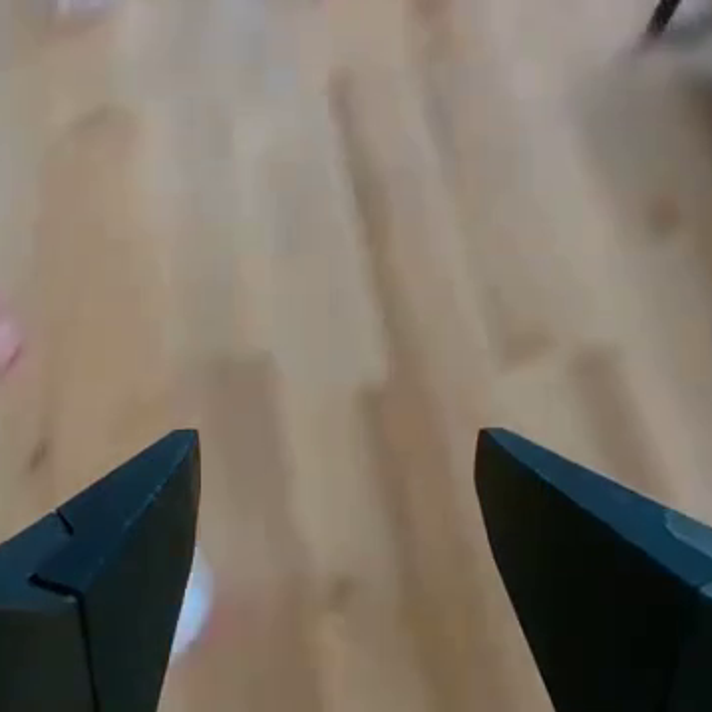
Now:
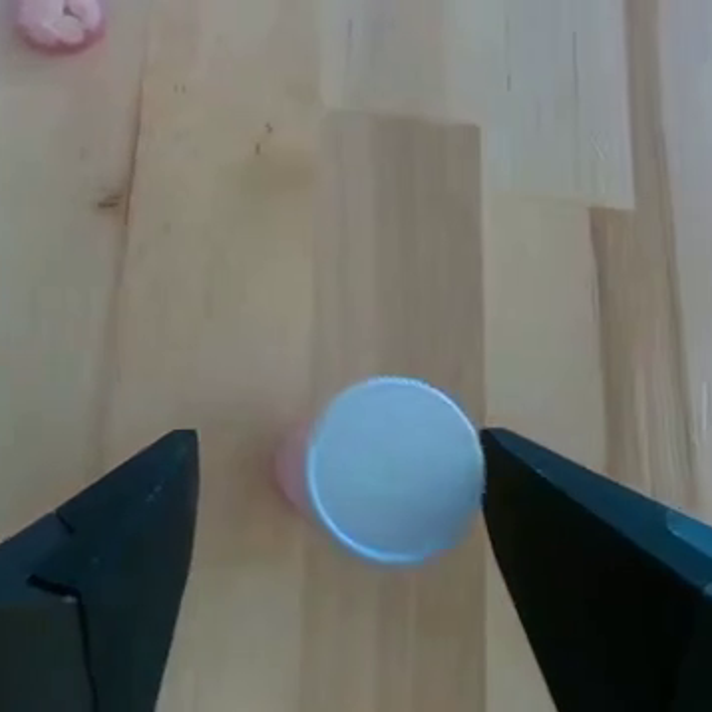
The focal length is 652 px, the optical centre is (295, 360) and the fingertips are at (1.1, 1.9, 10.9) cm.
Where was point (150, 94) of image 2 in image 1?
[55, 383]
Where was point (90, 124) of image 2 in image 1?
[20, 411]
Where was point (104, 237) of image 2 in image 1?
[37, 481]
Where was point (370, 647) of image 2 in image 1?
out of view
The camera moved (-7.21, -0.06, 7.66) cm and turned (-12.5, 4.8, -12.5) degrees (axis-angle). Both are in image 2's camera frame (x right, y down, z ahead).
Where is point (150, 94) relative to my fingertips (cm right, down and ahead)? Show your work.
Match in image 1: (55, 383)
Lens distortion: small
Corrected for the turn = (55, 383) rotated by (12.5, -4.8, 12.5) degrees = (1, 176)
Parallax in x = 1 - 150 = -149 px
Pixels from centre = 1 - 295 = -294 px
Depth = (focal length · move right - pixels from centre · move ahead) / parallax = (652 · (-7.21) - (-294) · 7.66) / (-149) = (-4700.92 - (-2252.04)) / (-149) = -2448.88 / (-149) = 16.4 cm
Right of the camera = (x - centre x) · depth / focal length = (150 - 295) · 16.4 / 652 = -3.6 cm
Down from the camera = (y - centre y) · depth / focal length = (94 - 360) · 16.4 / 652 = -6.7 cm
From the fingertips = (right, down, depth) - fingertips = (-3.6, -6.7, 16.4) - (1.1, 1.9, 10.9) = (-4.7, -8.6, 5.5) cm
Is that point where the fingertips would close? no
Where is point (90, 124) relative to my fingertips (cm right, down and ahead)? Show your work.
Match in image 1: (20, 411)
Lens distortion: small
Corrected for the turn = (20, 411) rotated by (12.5, -4.8, 12.5) degrees = (-41, 197)
Parallax in x = -41 - 90 = -131 px
Pixels from centre = -41 - 295 = -336 px
Depth = (focal length · move right - pixels from centre · move ahead) / parallax = (652 · (-7.21) - (-336) · 7.66) / (-131) = (-4700.92 - (-2573.76)) / (-131) = -2127.16 / (-131) = 16.2 cm
Right of the camera = (x - centre x) · depth / focal length = (90 - 295) · 16.2 / 652 = -5.1 cm
Down from the camera = (y - centre y) · depth / focal length = (124 - 360) · 16.2 / 652 = -5.9 cm
From the fingertips = (right, down, depth) - fingertips = (-5.1, -5.9, 16.2) - (1.1, 1.9, 10.9) = (-6.2, -7.8, 5.3) cm
Is that point where the fingertips would close? no
